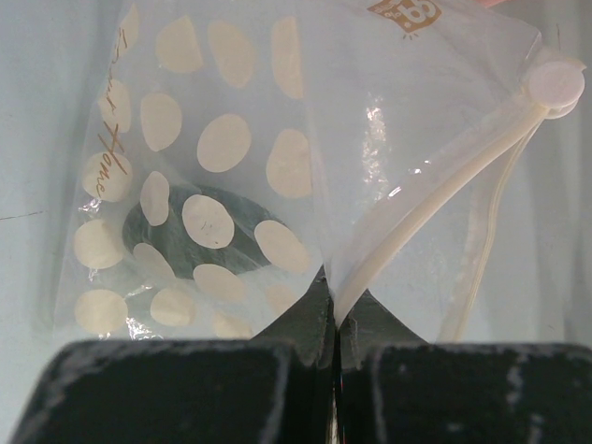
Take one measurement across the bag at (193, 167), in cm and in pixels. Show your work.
Real span ≈ 15.1 cm
Opposite edges: (81, 167), (309, 167)
Span in the image = 309 − 81 = 228 px
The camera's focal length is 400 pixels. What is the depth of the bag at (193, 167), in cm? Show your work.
Depth = focal length × real span ÷ span in the image = 400 × 15.1 ÷ 228 = 26.5 cm
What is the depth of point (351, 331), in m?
0.086
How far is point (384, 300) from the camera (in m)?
0.357
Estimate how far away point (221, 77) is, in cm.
28.3
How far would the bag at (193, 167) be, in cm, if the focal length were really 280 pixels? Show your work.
Depth = focal length × real span ÷ span in the image = 280 × 15.1 ÷ 228 = 18.5 cm
